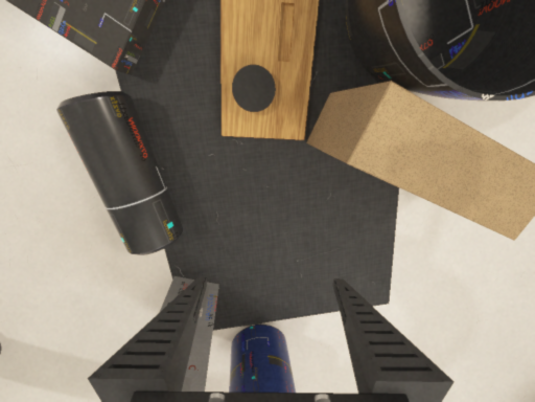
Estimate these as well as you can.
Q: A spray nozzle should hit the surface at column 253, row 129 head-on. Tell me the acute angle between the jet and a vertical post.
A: 0 degrees
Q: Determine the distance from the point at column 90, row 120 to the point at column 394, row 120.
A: 8.1 in
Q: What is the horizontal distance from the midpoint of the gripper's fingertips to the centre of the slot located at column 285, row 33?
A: 6.1 in
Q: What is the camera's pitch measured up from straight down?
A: 20 degrees
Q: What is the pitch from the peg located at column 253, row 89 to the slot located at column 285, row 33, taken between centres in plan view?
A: 2.1 in
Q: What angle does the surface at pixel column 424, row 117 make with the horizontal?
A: 0 degrees
